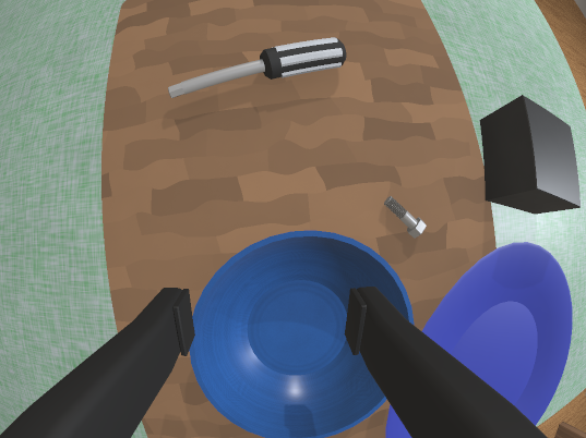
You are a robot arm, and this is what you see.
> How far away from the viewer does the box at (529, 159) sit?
Approximately 15.4 centimetres
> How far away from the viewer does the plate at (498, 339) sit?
Approximately 19.2 centimetres
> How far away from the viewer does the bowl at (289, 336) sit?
Approximately 17.3 centimetres
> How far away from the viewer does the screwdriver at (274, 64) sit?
Approximately 17.2 centimetres
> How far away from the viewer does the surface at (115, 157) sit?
Approximately 17.5 centimetres
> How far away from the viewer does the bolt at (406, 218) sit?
Approximately 18.4 centimetres
